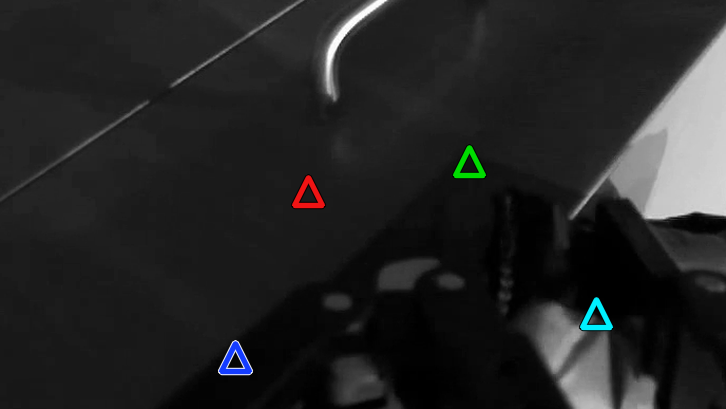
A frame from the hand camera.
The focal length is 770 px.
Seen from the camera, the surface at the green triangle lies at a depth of 22.4 cm.
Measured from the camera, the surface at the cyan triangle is 16.2 cm away.
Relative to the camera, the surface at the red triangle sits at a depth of 24.9 cm.
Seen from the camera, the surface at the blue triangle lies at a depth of 10.9 cm.
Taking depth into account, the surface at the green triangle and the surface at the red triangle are 5.5 cm apart.
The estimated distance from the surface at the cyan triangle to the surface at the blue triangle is 8.5 cm.
